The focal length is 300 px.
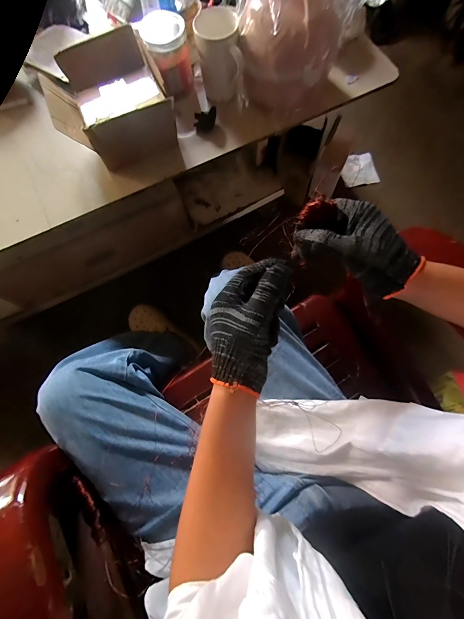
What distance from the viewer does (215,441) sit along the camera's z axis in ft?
0.917

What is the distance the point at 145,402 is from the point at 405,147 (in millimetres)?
1665

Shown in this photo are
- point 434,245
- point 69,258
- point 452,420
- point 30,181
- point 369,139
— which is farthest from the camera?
point 369,139

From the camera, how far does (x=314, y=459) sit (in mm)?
404

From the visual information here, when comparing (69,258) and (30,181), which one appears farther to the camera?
(69,258)

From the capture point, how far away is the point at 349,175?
3.462ft

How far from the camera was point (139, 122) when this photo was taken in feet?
1.819

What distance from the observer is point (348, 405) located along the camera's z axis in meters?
0.381

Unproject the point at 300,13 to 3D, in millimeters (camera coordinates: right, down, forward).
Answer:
(107, -465, 471)

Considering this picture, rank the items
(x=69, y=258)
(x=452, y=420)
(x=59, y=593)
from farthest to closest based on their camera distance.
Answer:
1. (x=69, y=258)
2. (x=59, y=593)
3. (x=452, y=420)

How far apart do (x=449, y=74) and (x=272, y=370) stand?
155.9 centimetres

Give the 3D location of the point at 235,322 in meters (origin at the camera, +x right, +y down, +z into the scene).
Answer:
(0.003, 0.012, 0.284)

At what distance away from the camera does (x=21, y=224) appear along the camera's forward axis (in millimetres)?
558

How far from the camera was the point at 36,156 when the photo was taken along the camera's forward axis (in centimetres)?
59.0

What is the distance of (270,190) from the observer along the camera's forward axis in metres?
0.953

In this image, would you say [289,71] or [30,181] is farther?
[30,181]

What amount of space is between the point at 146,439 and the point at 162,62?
26.13 inches

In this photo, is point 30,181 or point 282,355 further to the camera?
point 30,181

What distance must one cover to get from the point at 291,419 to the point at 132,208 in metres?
0.626

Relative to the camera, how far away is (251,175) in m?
0.954

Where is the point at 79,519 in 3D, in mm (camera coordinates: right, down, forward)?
(-213, 292, 418)

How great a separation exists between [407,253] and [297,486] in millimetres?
329

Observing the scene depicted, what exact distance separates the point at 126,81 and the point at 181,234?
1.329 ft
